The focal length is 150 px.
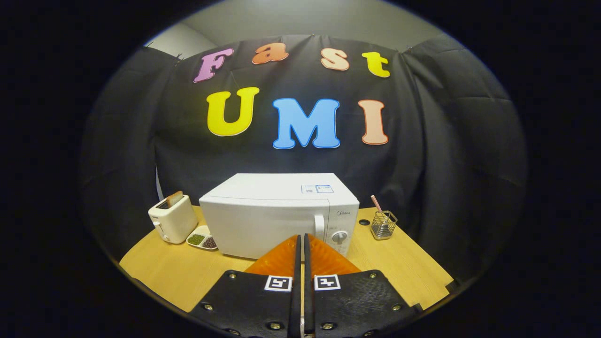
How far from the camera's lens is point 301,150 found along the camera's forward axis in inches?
30.31

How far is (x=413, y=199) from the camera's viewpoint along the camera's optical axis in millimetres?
691

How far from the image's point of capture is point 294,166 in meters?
0.786

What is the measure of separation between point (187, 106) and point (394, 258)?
4.367 ft

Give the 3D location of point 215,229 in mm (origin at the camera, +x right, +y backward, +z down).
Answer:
(-242, -343, 171)

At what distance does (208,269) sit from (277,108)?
2.781 feet

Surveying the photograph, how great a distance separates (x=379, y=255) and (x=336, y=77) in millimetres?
972

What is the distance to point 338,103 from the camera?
0.714 meters

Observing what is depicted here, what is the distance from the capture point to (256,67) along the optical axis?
0.656 metres

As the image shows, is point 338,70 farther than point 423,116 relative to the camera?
Yes

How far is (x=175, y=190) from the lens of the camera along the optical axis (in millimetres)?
732

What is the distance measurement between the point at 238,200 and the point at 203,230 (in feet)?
1.286

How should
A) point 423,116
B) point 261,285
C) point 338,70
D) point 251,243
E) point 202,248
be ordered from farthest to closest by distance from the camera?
point 338,70 → point 423,116 → point 202,248 → point 251,243 → point 261,285

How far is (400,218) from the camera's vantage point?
0.749m

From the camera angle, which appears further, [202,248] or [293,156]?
[293,156]

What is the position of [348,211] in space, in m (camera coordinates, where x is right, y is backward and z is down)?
(0.099, -0.333, 0.095)

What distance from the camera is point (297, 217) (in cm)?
32.3

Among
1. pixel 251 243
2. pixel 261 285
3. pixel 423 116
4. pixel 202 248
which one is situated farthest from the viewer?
pixel 423 116

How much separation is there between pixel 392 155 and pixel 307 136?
491mm

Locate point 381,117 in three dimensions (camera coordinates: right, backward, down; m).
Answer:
(0.429, -0.727, -0.368)

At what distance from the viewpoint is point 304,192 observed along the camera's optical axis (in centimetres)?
38.3

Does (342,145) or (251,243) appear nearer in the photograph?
(251,243)

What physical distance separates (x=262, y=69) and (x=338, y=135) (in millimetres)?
635
